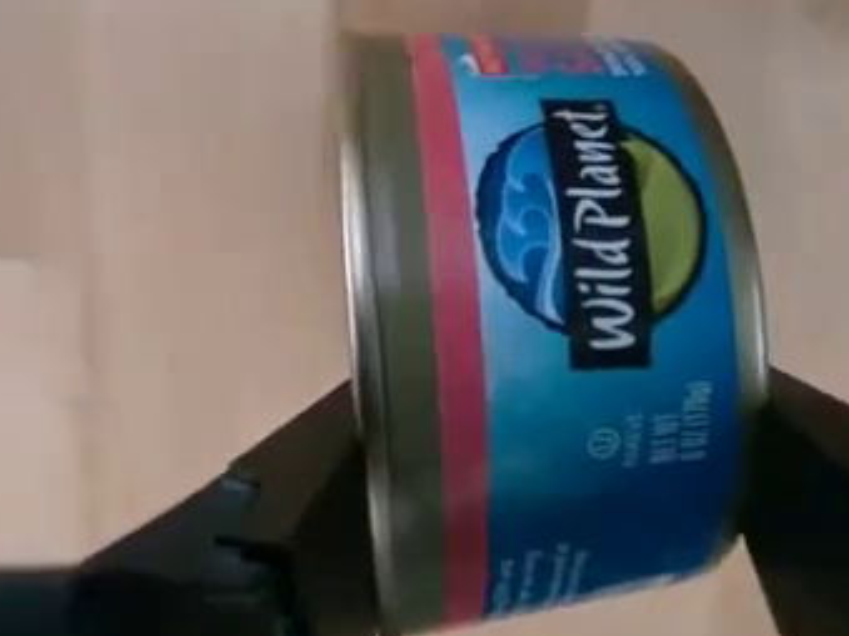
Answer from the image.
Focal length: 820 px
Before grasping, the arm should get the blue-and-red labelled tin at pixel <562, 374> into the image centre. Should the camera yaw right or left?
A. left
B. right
B. right
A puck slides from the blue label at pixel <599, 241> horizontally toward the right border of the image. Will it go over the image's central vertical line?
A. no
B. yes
A. no
